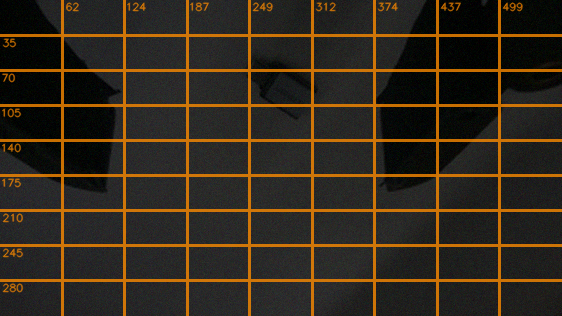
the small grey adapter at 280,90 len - 0.03 meters
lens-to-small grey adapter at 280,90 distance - 0.15 meters
